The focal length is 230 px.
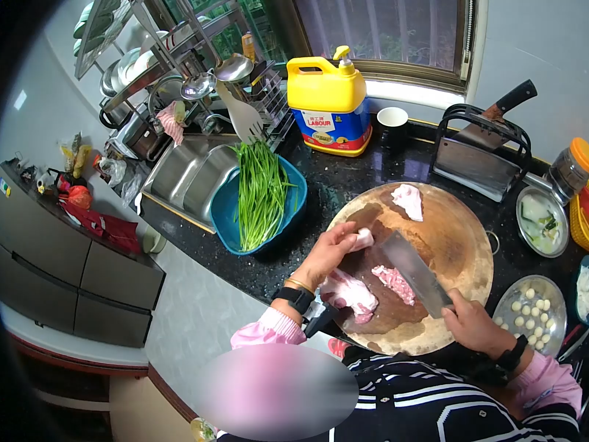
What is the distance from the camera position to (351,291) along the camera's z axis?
0.402m

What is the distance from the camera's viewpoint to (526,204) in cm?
32.7

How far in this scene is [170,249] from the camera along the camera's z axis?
6.368 feet

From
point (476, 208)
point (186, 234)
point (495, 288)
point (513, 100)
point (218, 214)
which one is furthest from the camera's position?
point (186, 234)

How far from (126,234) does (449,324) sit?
2115 mm

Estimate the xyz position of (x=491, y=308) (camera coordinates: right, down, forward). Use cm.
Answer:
(41.0, 19.5, 32.0)

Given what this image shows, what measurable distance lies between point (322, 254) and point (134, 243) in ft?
6.394

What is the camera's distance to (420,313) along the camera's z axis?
0.363 m

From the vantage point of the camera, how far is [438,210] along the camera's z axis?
429mm

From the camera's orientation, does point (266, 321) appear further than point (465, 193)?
No

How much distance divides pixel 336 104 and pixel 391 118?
0.485ft

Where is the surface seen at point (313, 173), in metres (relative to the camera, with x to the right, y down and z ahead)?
(0.053, -0.137, 0.645)

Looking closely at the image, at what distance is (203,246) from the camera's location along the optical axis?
68.8cm

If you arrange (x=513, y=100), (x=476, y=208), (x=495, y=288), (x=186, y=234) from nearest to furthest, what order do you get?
(x=513, y=100) < (x=495, y=288) < (x=476, y=208) < (x=186, y=234)

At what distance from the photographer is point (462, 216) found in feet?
1.308

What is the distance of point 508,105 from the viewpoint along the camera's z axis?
22.0 cm

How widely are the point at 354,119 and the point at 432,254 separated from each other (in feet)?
1.164

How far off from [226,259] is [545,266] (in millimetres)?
865

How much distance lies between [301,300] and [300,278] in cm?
3.6

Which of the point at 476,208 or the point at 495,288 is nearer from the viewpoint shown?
the point at 495,288

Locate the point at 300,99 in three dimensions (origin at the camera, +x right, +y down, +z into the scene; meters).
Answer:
(0.005, -0.297, 0.505)

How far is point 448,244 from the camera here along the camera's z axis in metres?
0.394

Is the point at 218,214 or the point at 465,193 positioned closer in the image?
the point at 465,193
